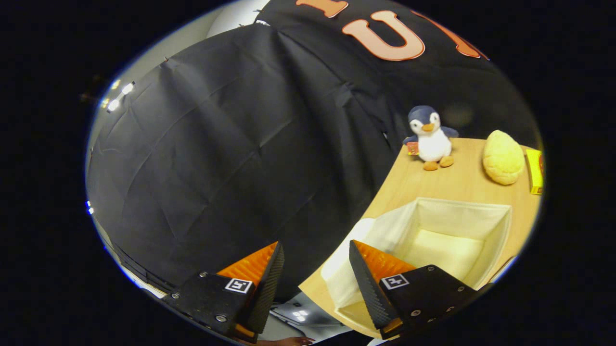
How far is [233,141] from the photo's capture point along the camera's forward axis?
22.95 inches

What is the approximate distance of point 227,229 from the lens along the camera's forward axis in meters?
0.618

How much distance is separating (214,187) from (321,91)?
73.2cm

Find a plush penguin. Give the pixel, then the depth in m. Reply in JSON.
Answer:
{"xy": [431, 137], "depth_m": 0.362}

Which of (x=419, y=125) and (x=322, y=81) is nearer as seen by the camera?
(x=419, y=125)

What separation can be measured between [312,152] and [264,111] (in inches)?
12.74

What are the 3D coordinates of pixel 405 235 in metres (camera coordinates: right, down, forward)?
(0.157, 0.109, 0.219)

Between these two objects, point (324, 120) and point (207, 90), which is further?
point (324, 120)

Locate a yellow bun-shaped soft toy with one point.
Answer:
(503,157)

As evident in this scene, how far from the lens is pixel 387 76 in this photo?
1.709ft

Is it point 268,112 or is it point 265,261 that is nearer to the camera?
point 265,261

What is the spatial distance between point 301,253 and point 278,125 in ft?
2.683

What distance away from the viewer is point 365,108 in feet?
2.470

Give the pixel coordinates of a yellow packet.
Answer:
(534,171)

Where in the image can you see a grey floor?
[308,317]

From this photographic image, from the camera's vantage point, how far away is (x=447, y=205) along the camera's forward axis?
185mm

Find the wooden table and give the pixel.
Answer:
(462, 182)

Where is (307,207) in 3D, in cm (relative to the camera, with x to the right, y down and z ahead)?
(-3.2, 17.3, 82.0)

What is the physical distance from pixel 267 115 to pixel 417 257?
770 mm

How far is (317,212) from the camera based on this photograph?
2.816 feet

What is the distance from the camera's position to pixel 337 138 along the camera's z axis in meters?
0.840

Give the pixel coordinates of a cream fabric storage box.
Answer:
[447,225]

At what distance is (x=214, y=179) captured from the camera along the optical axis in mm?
568
